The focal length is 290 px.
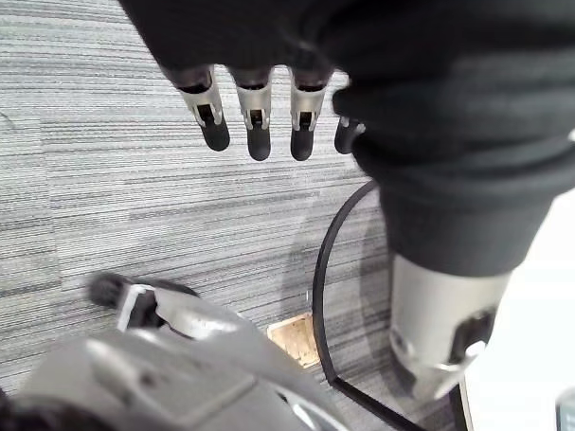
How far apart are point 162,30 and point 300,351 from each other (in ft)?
2.010

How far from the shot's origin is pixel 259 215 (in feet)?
1.942

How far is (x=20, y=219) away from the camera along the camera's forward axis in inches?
17.72

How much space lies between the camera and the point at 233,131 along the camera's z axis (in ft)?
1.938

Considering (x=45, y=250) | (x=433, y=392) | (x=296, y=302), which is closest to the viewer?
(x=433, y=392)

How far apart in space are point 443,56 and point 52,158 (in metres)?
0.592

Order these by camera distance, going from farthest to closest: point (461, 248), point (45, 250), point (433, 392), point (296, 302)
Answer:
point (296, 302), point (45, 250), point (433, 392), point (461, 248)

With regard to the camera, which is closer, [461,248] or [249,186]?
[461,248]

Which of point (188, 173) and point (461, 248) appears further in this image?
point (188, 173)

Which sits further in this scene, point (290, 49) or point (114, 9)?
point (114, 9)

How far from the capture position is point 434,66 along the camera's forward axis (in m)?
0.048

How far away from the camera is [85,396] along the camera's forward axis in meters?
0.146

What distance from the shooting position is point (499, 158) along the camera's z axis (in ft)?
0.171

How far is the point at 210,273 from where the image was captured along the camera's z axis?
0.543m

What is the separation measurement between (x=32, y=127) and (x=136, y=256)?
0.259 m

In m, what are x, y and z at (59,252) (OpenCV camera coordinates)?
(-0.366, 0.060, 0.463)

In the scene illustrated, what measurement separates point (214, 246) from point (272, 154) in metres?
0.229

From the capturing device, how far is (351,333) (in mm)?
638

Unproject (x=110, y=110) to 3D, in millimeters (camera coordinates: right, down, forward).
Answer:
(-308, -182, 508)

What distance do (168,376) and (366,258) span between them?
0.566m

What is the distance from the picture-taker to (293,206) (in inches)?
24.56

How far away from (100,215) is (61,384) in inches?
15.37

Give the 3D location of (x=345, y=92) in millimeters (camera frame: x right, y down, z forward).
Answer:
(13, -28, 66)
